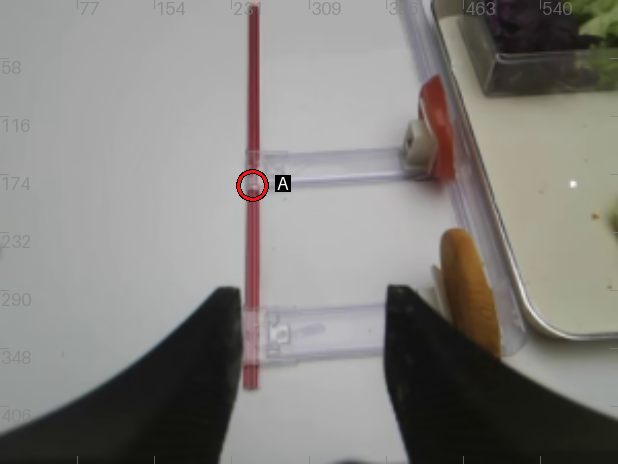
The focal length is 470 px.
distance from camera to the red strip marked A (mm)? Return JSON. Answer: {"result_mm": 396}
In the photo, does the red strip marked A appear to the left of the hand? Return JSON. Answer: {"result": true}
